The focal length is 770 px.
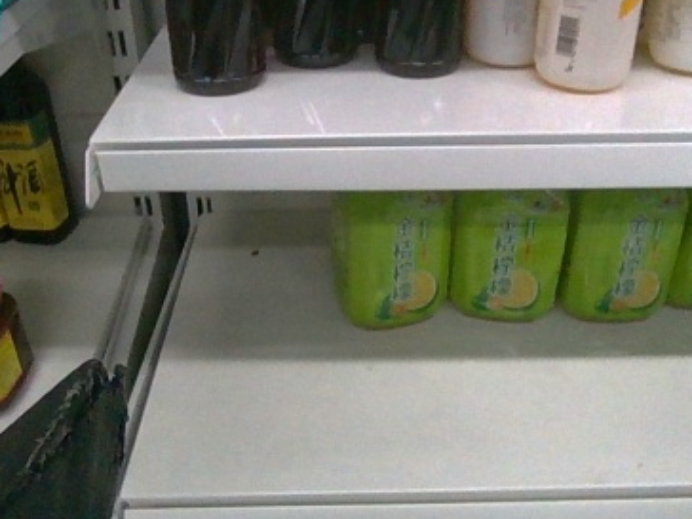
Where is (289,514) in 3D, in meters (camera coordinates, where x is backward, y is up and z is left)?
(-0.583, -0.188, 0.042)

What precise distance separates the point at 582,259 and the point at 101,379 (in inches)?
25.65

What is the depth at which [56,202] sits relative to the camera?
0.851 metres

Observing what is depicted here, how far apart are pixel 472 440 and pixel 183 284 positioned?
1.129 ft

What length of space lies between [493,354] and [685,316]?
20.0cm

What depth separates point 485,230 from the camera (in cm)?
68.1

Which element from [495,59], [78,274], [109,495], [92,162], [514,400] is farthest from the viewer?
[78,274]

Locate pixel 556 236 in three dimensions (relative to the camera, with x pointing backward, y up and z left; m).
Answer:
(-0.683, 0.022, -0.187)

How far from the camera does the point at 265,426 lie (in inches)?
25.23

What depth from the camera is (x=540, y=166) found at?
47.7cm

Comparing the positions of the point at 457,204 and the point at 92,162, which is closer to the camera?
the point at 92,162

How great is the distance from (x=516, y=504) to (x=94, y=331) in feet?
1.363

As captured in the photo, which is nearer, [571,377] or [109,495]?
[109,495]

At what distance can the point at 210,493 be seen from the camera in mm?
588

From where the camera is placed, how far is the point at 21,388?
671mm

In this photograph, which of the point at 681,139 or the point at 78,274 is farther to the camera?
the point at 78,274

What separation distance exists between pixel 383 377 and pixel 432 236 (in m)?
0.132

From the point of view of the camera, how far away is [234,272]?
2.680 feet

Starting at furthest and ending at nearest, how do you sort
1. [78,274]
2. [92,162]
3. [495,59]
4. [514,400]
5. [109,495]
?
[78,274] > [514,400] > [495,59] > [92,162] > [109,495]

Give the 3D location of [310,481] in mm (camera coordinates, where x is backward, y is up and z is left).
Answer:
(-596, -168, 27)

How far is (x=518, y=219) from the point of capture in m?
0.670

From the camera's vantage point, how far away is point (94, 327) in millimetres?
744

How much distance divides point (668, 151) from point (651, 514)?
0.286 m
